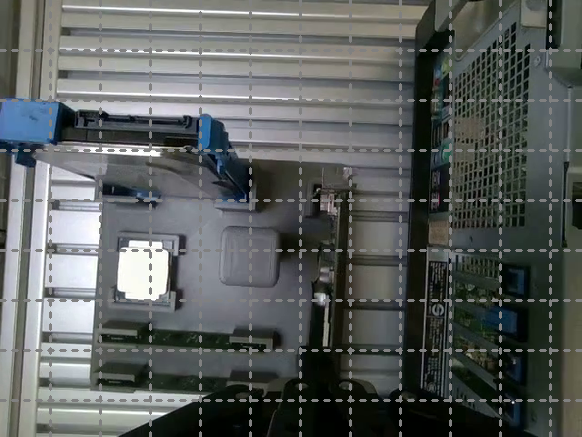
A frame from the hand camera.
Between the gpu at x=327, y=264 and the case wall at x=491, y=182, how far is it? 11.3 centimeters
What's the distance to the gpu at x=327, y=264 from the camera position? 24.5 centimeters
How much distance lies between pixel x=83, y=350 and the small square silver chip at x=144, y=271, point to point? 9.9 centimeters
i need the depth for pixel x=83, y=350 31.9 centimeters
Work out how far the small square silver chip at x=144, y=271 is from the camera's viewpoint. 29.9 centimeters
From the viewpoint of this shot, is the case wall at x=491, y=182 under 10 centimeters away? no
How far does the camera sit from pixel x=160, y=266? 30.0 centimeters
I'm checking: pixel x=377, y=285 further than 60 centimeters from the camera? no
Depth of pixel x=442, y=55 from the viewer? 28.9 centimeters
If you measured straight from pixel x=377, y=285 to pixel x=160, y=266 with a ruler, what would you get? 18.9 centimeters
